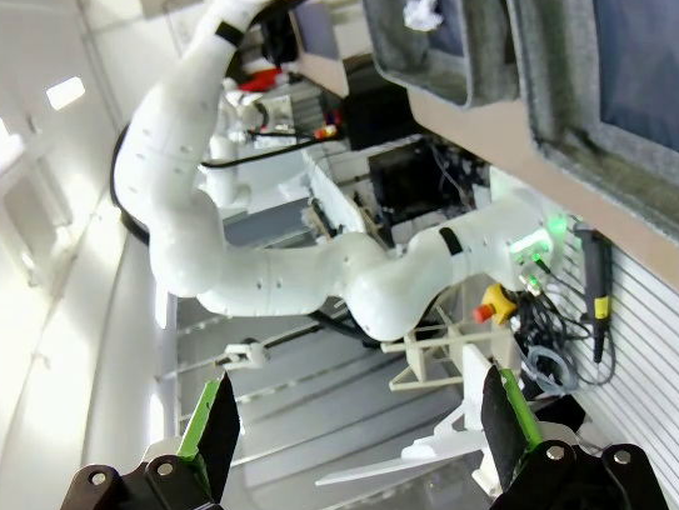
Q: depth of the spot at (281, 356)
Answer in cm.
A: 425.7 centimetres.
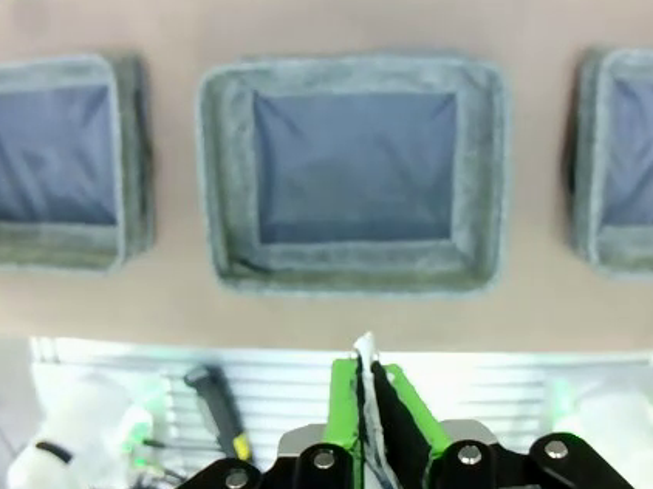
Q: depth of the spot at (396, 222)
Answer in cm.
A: 59.5 centimetres.
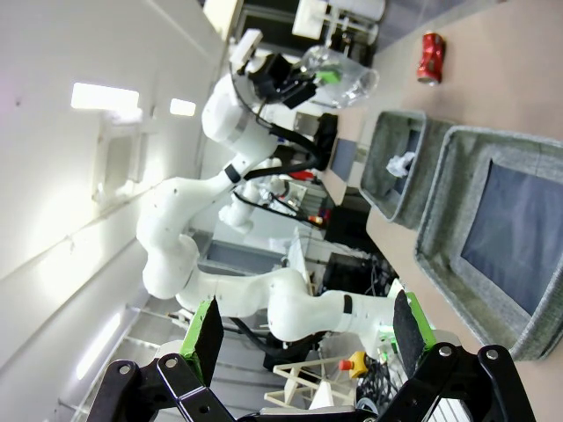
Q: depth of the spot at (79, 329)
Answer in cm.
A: 235.0 centimetres.
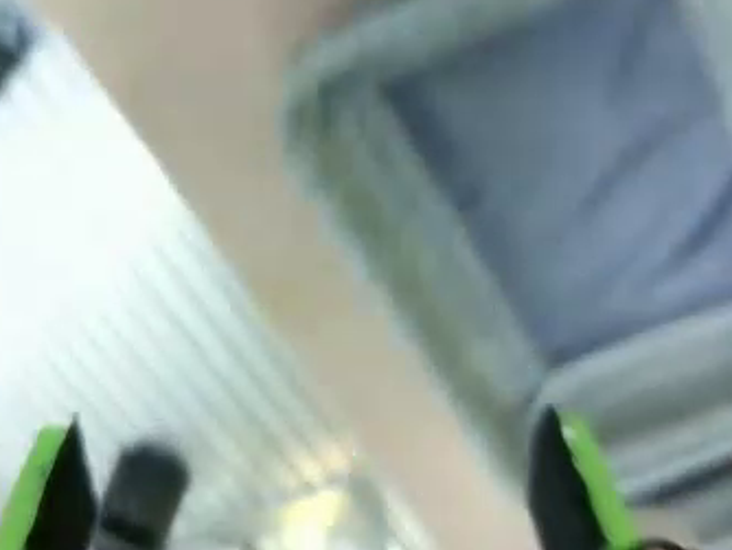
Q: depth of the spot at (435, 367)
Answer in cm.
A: 39.6 centimetres.
